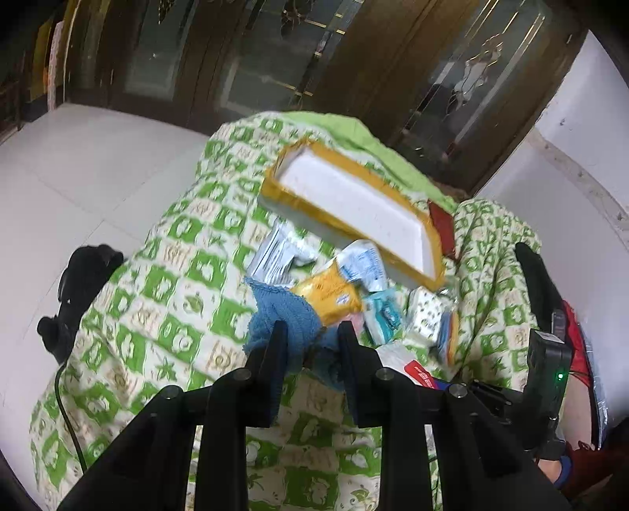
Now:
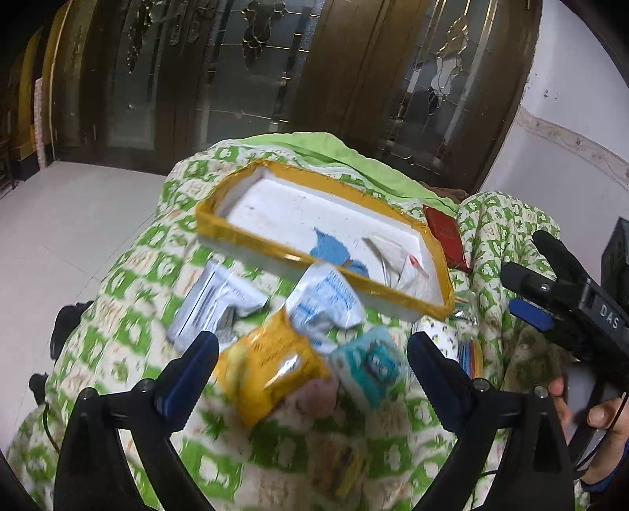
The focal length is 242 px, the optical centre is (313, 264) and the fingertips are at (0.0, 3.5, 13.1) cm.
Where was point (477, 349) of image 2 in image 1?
[455, 319]
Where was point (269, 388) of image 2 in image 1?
[326, 315]
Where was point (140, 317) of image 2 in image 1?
[213, 259]
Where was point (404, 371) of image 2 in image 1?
[403, 323]
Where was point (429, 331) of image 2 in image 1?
[422, 298]
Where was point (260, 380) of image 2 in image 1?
[321, 309]
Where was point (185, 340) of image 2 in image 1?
[258, 279]
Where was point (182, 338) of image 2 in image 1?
[256, 278]
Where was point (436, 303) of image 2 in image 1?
[430, 277]
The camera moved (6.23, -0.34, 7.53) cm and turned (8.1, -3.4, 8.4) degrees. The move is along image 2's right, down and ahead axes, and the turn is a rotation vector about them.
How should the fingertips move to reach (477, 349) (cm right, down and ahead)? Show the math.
Match in image 1: (455, 319)
Lens distortion: too large to triangulate
Depth ≈ 20.9 cm
Right of the camera ≈ 17.9 cm
Down from the camera ≈ 9.2 cm
Offset = (right, down, depth) - fingertips = (17.9, 9.2, 20.9) - (0.0, 3.5, 13.1) = (17.9, 5.7, 7.8) cm
Would closing now pinch that exact spot? no
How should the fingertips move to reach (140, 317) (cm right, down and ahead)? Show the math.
Match in image 1: (213, 259)
Lens distortion: too large to triangulate
Depth ≈ 16.6 cm
Right of the camera ≈ -14.9 cm
Down from the camera ≈ 4.6 cm
Offset = (right, down, depth) - fingertips = (-14.9, 4.6, 16.6) - (0.0, 3.5, 13.1) = (-14.9, 1.1, 3.5) cm
Would closing now pinch that exact spot? no
